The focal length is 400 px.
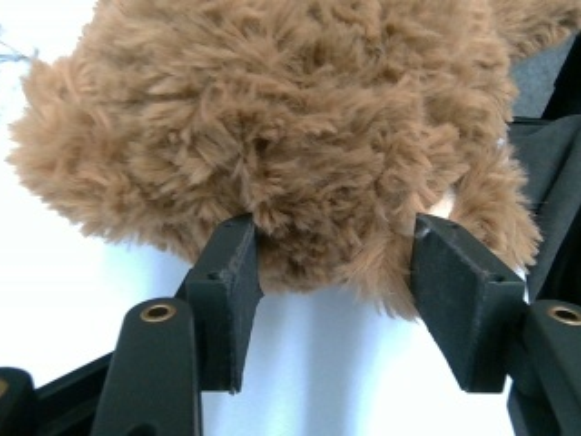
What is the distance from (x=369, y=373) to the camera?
0.171 m

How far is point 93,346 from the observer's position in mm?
183

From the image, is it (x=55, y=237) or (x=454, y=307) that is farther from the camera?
(x=55, y=237)

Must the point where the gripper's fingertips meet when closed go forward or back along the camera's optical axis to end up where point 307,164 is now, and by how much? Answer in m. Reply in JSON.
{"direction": "back", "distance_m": 0.022}

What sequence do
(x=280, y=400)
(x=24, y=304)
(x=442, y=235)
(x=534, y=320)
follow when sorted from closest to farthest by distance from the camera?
(x=534, y=320)
(x=442, y=235)
(x=280, y=400)
(x=24, y=304)

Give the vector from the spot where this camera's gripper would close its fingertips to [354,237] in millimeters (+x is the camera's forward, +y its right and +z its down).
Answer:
(-18, 3, -3)

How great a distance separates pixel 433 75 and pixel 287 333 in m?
0.128

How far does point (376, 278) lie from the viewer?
0.097m

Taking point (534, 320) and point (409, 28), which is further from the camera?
point (409, 28)

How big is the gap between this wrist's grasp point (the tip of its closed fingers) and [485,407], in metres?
0.112

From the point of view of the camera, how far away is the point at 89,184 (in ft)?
0.319

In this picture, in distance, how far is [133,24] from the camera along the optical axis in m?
0.092

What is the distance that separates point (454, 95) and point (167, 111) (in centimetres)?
6.8

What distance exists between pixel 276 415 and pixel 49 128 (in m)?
0.137

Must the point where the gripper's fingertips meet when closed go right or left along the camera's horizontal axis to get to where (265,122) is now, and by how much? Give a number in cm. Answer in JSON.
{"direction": "left", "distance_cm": 1.8}

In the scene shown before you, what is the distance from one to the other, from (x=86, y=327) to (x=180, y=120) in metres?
0.139

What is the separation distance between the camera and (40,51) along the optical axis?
245mm

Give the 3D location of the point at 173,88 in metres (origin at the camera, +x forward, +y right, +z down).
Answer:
(0.091, -0.027, -0.030)

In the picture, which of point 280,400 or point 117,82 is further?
point 280,400

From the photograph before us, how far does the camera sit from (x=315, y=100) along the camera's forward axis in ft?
0.291

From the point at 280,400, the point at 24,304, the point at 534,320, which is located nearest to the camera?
the point at 534,320

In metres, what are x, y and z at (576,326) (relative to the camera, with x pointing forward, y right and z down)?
(0.061, 0.045, 0.017)

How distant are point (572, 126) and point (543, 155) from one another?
0.132 feet

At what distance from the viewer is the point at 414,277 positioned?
0.315ft

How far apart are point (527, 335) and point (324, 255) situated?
0.046m

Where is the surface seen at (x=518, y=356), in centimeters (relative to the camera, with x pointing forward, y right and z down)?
(6.8, 4.0, 2.4)

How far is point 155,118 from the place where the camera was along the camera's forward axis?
93 millimetres
